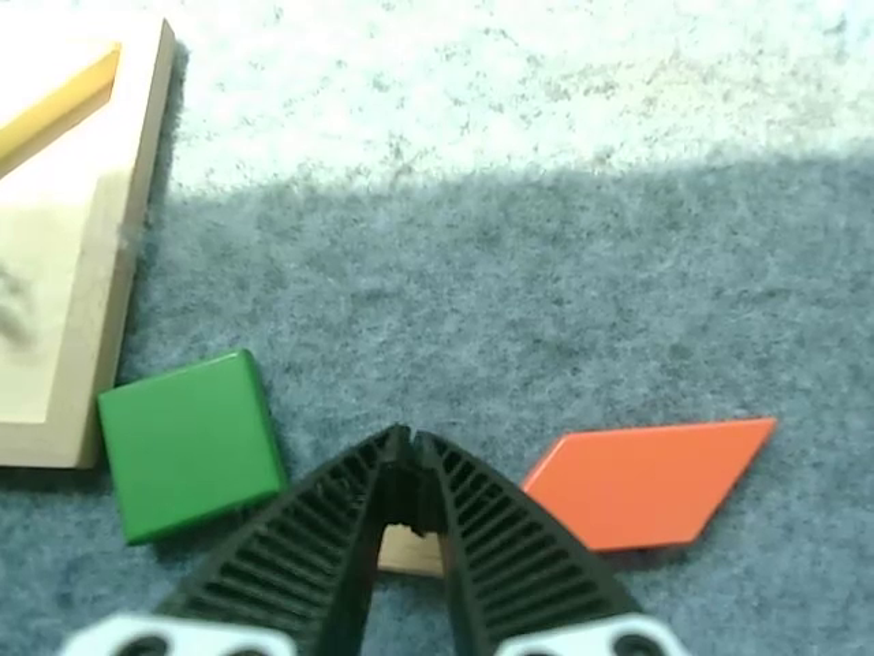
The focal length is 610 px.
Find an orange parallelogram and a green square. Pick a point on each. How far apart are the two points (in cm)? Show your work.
Orange parallelogram: at (649, 479), depth ≈ 13.4 cm
Green square: at (193, 444), depth ≈ 13.6 cm
Offset in the image plane ≈ 10.0 cm
Depth offset = 13.6 − 13.4 = 0.2 cm
Straight-line distance = √(offset in the image plane² + depth offset²) = √(10.0² + 0.2²) = 10.0 cm
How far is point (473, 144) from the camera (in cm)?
16.5
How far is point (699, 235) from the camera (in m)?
0.158
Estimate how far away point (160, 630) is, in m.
0.072
